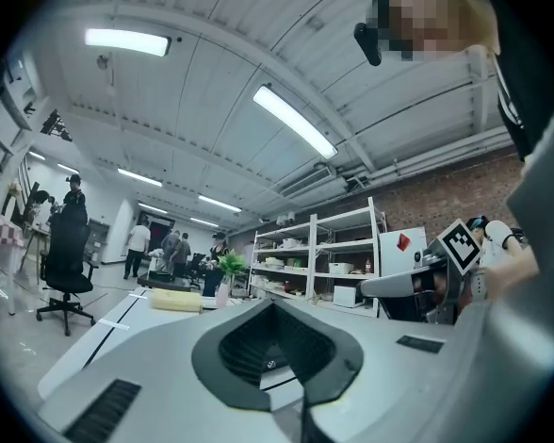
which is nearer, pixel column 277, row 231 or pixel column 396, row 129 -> pixel column 396, row 129
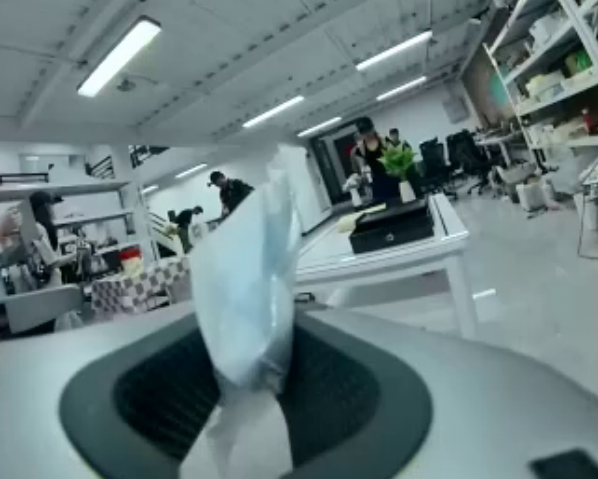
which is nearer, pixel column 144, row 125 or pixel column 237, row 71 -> pixel column 237, row 71
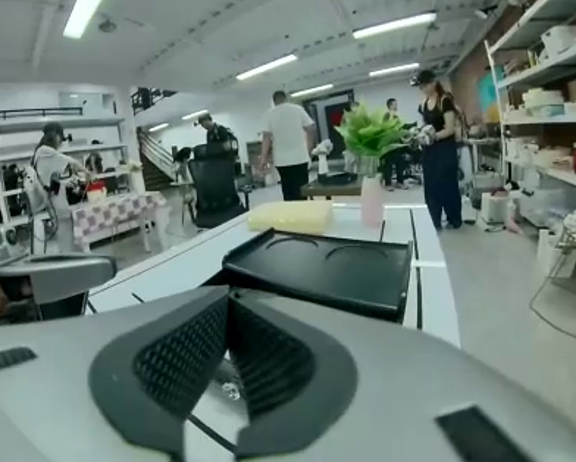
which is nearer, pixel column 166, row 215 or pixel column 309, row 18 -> pixel column 166, row 215
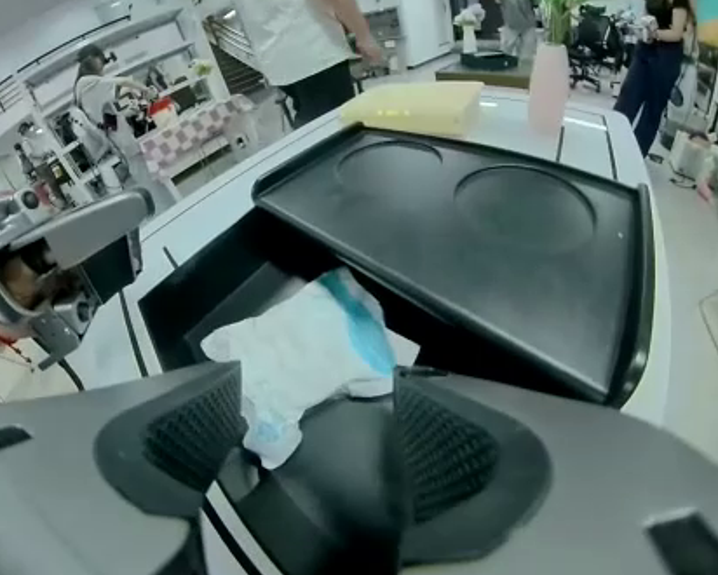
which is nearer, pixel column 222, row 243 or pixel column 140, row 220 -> pixel column 140, row 220
